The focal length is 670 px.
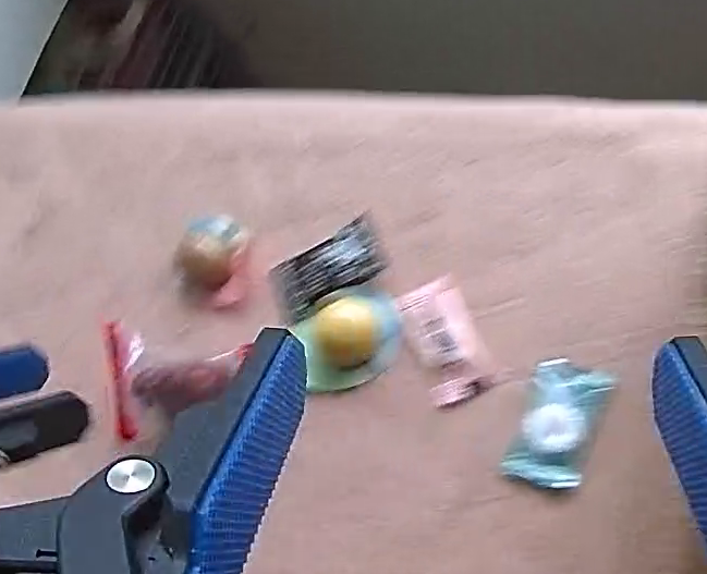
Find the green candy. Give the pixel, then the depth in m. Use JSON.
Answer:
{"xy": [555, 436], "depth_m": 0.239}

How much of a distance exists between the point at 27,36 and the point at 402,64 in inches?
22.48

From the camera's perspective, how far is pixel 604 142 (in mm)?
269

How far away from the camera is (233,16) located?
0.960 m

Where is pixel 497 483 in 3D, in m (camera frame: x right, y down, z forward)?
(0.052, 0.076, 0.247)

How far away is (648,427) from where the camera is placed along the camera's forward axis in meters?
0.231

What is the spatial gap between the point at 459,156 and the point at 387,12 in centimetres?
66.8

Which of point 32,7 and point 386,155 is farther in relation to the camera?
point 32,7

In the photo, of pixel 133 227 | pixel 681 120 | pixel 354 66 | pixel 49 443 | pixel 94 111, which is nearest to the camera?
pixel 49 443

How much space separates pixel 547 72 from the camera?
0.930 meters

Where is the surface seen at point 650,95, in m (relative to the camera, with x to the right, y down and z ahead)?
(0.448, -0.285, 0.917)

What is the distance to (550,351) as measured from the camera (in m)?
0.254

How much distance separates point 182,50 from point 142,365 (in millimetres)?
752

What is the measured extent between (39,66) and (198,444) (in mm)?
927

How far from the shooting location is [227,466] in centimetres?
8.7

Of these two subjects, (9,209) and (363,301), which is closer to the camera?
(363,301)

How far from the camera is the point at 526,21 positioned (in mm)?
827

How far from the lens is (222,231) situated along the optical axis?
322mm
